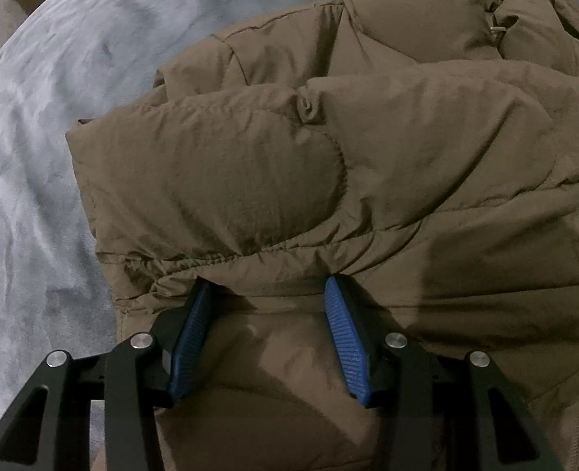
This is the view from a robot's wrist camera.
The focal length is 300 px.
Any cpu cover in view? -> No
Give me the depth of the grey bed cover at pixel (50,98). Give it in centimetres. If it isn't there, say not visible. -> 18.1 centimetres
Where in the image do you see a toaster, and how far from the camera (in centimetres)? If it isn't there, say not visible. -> not visible
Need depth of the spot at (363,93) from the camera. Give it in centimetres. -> 8.2 centimetres
